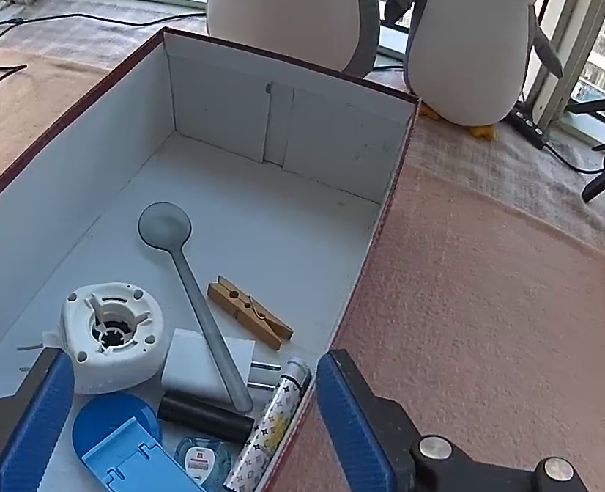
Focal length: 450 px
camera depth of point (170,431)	0.225 metres
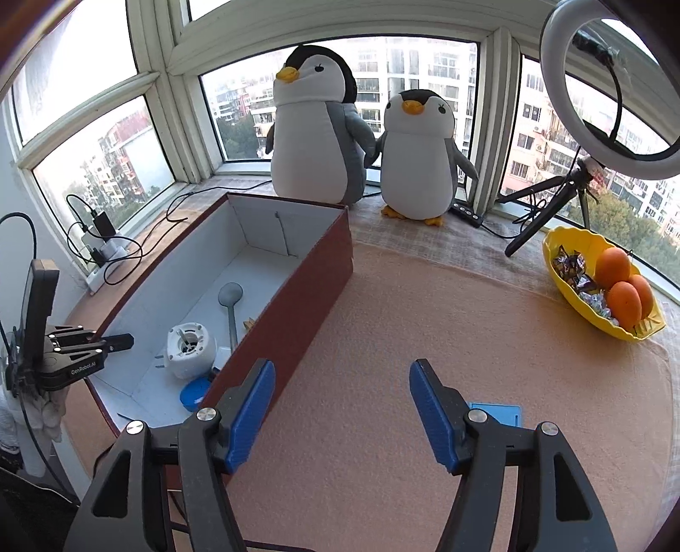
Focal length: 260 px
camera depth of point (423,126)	0.289 metres
